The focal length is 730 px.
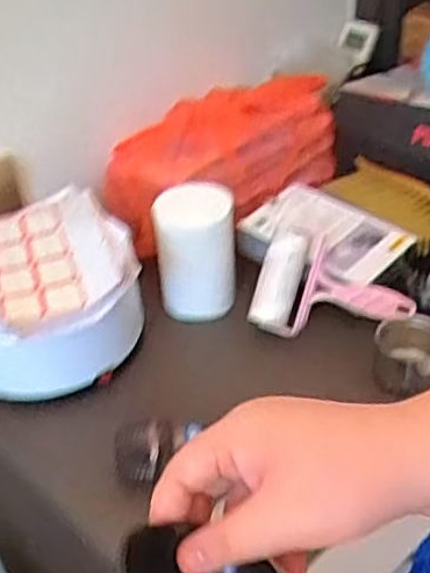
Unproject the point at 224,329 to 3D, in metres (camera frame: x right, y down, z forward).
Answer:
(0.012, 0.052, 0.870)

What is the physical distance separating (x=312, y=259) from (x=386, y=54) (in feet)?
1.74

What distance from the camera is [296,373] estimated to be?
89.1 cm

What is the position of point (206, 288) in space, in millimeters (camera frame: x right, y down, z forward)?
(-9, 3, 785)

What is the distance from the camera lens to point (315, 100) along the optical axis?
36.59 inches

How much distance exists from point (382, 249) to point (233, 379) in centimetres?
23.7

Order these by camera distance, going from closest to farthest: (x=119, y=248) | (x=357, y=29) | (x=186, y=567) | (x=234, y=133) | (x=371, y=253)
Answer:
(x=186, y=567), (x=119, y=248), (x=371, y=253), (x=234, y=133), (x=357, y=29)

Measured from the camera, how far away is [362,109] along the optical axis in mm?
881

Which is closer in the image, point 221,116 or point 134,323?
point 134,323

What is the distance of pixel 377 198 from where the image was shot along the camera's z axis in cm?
91.4

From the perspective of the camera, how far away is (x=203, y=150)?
86.4 cm

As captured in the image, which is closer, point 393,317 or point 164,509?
point 164,509

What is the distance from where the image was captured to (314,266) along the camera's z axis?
2.531 feet

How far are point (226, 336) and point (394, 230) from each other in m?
0.23

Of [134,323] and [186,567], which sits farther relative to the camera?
[134,323]

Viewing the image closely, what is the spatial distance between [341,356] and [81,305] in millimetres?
352

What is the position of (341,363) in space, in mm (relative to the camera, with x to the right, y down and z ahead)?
(152, 93, 878)

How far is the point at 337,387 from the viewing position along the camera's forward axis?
897mm

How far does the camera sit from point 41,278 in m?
0.71

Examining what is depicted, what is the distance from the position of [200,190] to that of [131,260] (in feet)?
0.42

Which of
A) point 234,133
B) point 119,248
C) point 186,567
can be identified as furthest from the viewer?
point 234,133

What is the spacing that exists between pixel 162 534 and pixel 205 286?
489 millimetres

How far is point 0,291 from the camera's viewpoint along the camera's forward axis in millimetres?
683
